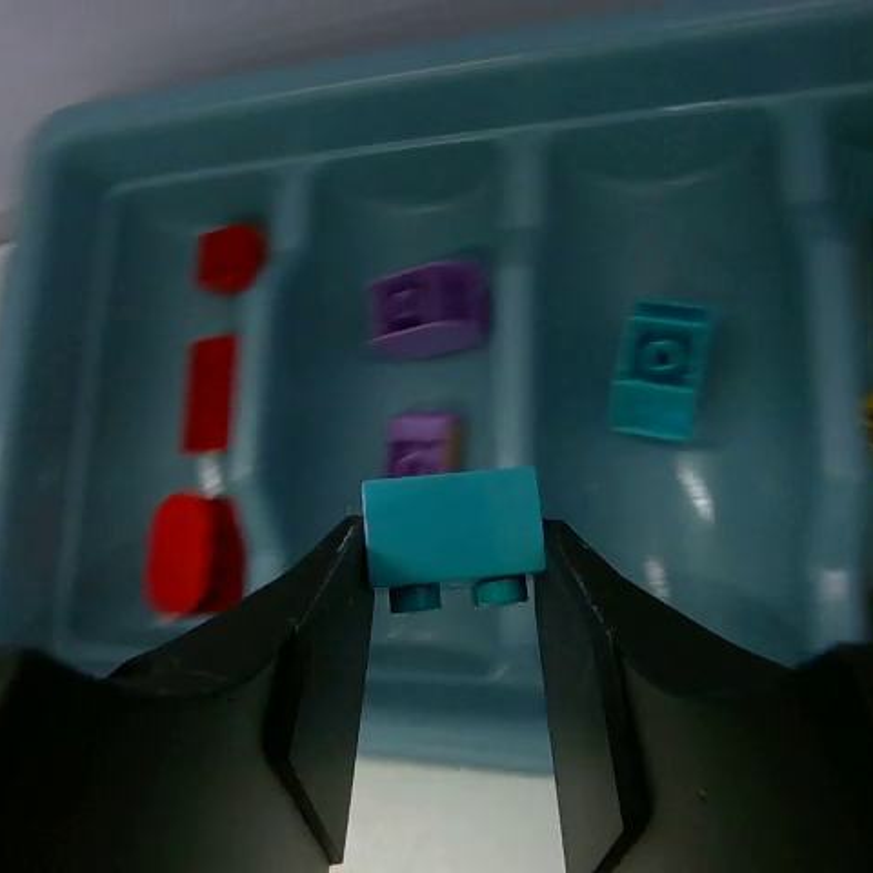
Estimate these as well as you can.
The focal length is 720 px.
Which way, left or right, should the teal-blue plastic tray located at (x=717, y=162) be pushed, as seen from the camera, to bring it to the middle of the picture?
left
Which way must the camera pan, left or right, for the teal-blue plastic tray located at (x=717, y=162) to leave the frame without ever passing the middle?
left
